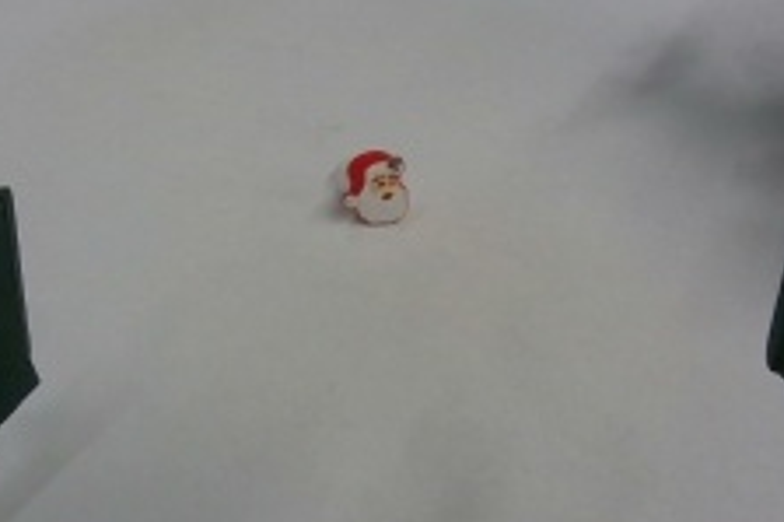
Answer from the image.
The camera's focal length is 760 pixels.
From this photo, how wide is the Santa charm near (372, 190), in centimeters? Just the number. 2.2
